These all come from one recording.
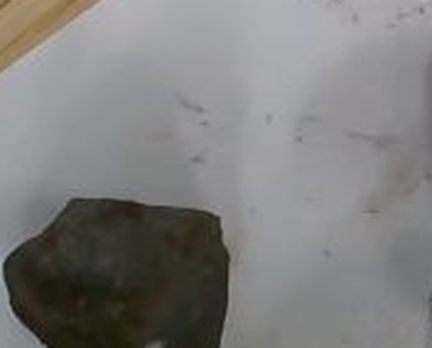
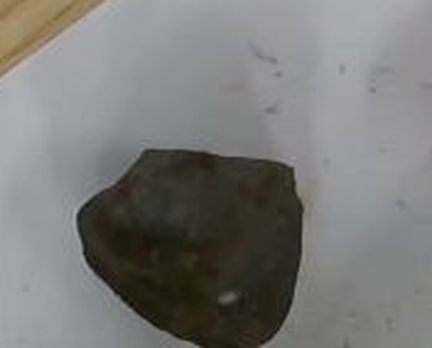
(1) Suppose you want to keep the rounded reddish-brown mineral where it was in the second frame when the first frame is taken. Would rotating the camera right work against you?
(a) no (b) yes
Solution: b
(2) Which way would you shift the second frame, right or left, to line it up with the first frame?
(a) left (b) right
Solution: a
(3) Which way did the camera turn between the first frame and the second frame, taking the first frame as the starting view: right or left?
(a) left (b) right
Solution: a
